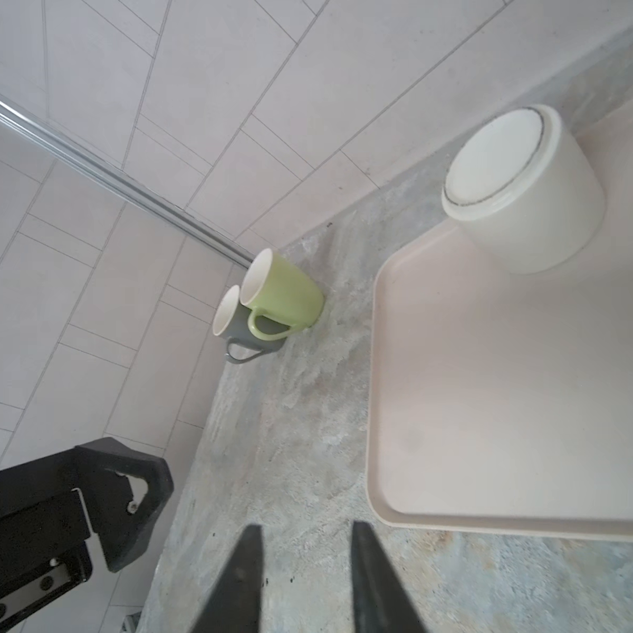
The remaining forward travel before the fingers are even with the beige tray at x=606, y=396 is 12 cm.
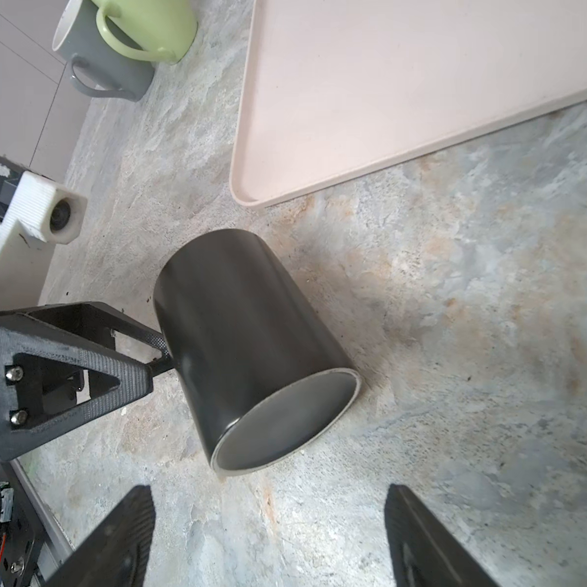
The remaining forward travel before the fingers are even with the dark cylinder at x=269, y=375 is 5 cm.
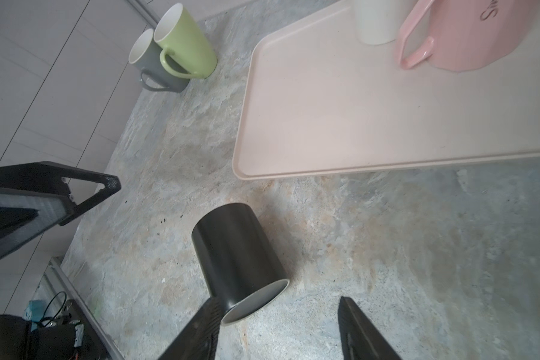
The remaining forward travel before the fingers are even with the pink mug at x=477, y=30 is 17 cm.
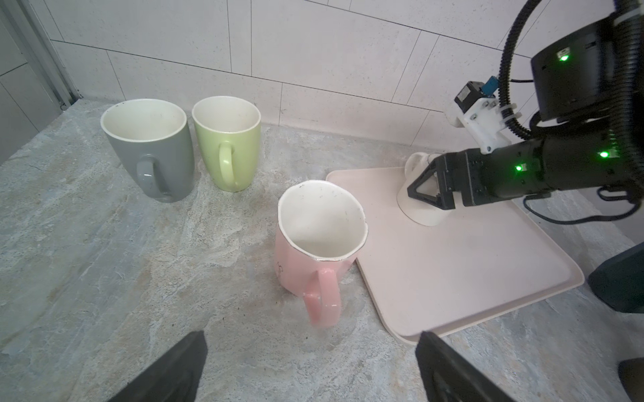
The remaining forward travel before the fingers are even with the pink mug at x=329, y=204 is 15 cm.
